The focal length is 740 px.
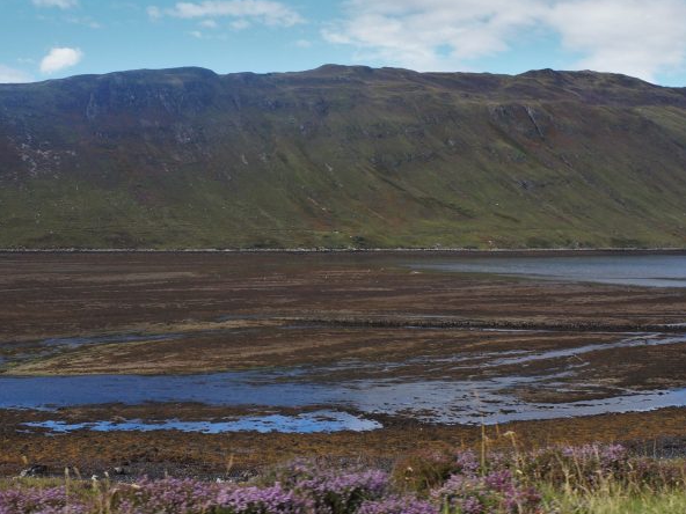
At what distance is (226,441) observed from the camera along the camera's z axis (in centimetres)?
2398

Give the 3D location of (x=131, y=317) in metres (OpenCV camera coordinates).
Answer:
(-14.87, 4.28, 51.29)

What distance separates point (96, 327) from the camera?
47.2 meters

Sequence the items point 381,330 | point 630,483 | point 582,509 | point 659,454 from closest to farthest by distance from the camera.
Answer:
point 582,509 → point 630,483 → point 659,454 → point 381,330

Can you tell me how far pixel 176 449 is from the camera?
2286cm

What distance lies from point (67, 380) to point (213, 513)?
84.7 feet

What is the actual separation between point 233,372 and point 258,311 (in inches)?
787

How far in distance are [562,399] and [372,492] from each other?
2253 centimetres

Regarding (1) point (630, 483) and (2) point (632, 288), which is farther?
(2) point (632, 288)

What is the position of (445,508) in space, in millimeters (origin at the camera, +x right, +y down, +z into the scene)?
(1305, 3250, 9752)

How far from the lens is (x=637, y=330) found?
1985 inches

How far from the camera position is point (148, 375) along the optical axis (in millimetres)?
34409

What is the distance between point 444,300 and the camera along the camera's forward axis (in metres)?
64.0

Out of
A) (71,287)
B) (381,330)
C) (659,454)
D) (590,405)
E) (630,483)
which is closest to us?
(630,483)

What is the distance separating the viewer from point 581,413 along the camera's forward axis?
29.5 m

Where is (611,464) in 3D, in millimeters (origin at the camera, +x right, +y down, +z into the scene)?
(5060, 3945, 14545)

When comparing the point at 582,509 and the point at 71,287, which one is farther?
the point at 71,287

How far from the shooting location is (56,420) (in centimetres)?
2642

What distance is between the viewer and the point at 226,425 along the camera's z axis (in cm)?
2659

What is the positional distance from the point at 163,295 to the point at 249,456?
4451 cm

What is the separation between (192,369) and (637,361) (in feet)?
75.2

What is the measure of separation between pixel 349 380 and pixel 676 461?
19.1 meters
